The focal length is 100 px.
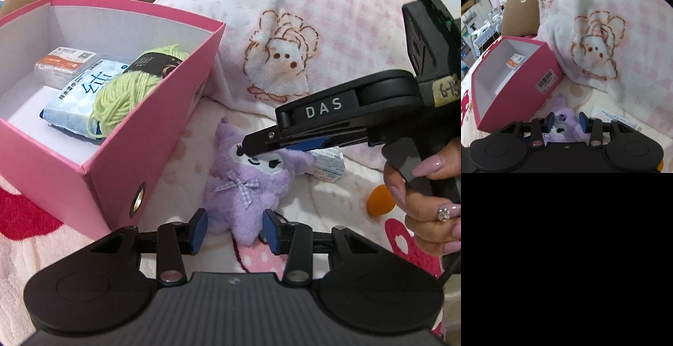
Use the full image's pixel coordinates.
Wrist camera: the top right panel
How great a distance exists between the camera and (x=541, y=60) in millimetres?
163

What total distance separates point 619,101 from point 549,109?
0.456 ft

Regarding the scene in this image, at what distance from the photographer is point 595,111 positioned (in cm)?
15.8

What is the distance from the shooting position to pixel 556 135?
14.5cm

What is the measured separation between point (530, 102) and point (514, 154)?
15.4 cm

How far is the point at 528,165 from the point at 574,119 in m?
0.117

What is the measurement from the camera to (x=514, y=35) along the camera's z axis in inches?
17.50

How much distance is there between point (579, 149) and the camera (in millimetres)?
53

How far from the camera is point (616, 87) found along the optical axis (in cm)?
14.8

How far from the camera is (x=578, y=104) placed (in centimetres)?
19.1

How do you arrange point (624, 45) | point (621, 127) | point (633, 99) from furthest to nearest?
point (633, 99)
point (624, 45)
point (621, 127)

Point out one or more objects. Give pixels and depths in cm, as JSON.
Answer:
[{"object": "brown cardboard box", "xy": [520, 20], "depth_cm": 33.3}, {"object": "brown drawing", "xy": [600, 53], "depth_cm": 13.6}, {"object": "pink box", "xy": [516, 87], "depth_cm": 14.9}]

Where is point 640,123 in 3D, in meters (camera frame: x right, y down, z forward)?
(0.130, 0.055, 0.134)

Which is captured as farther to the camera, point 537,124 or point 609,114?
point 609,114

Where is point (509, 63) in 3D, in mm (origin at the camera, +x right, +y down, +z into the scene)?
(-201, -103, 297)

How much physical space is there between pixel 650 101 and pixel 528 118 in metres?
0.238

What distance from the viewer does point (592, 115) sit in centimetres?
15.7

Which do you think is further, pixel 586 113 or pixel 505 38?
pixel 505 38
